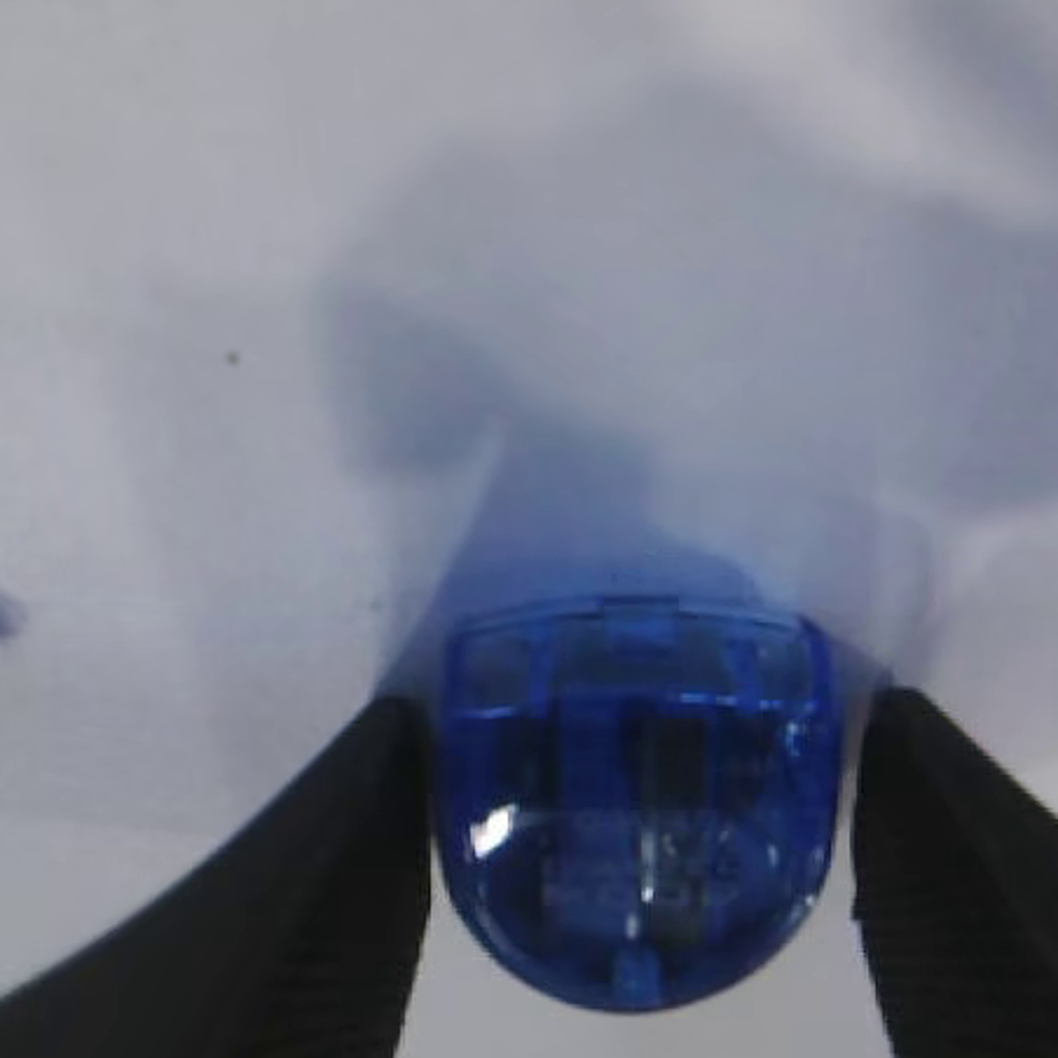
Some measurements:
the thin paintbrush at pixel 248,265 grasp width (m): No thin paintbrush visible
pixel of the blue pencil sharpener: 637,794
